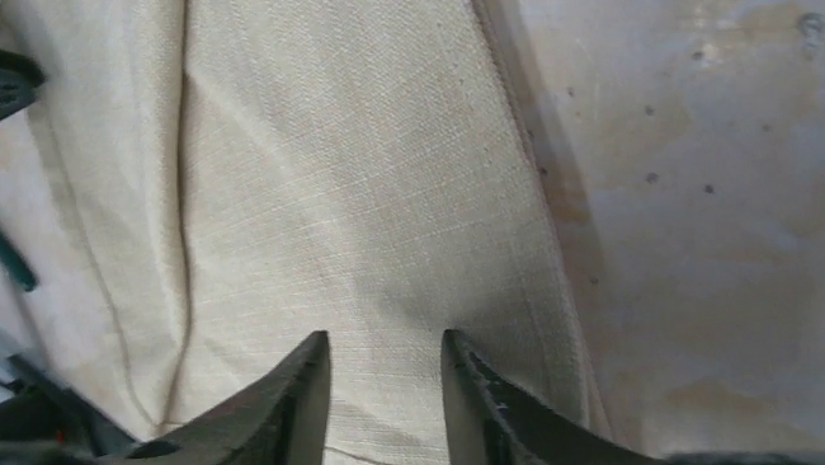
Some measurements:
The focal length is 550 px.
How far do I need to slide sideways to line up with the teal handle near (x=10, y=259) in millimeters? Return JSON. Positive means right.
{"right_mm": -295}

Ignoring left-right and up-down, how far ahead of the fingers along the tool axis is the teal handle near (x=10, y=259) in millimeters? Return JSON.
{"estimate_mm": 192}

